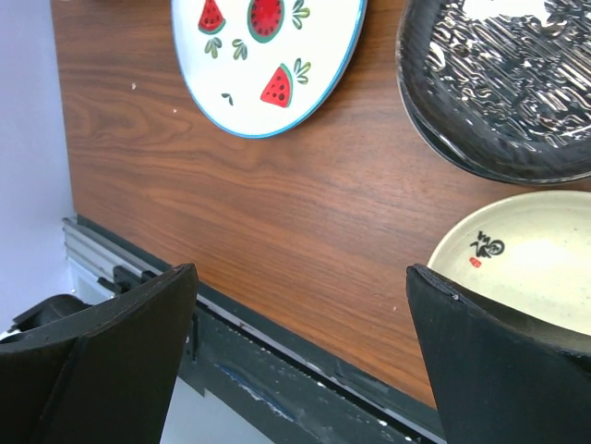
Compared with the fingertips, the fruit-motif plate at x=261, y=62 sits off to the side by 3.4 centimeters to the left.
From the end effector fingertips to the dark plate at x=513, y=125 it is 14.2 centimeters.
The distance between the lens and the small cream glazed plate at x=520, y=252 is 22.0 centimeters.
For the fingertips to be even with the fruit-motif plate at x=261, y=62, the arm must advance 22.0 centimeters.
I need to move sideways to line up with the small cream glazed plate at x=520, y=252, and the move is 13.4 centimeters to the right.
